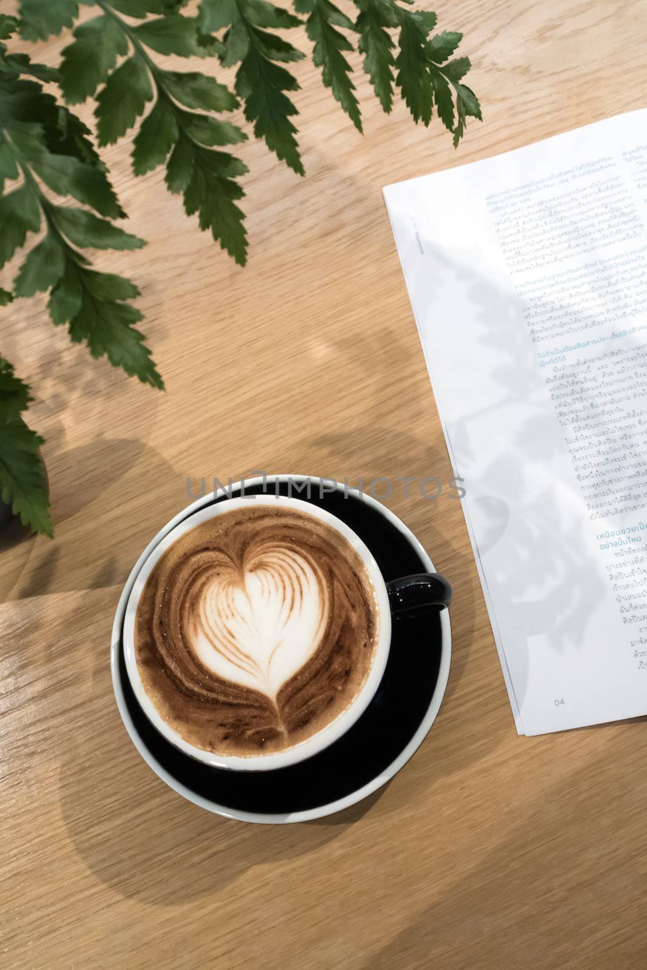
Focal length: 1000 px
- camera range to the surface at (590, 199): 522 mm.
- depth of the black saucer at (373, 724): 436 mm.
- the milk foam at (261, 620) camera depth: 417 mm.
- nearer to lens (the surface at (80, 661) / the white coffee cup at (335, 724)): The white coffee cup at (335, 724).
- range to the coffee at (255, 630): 415 mm.
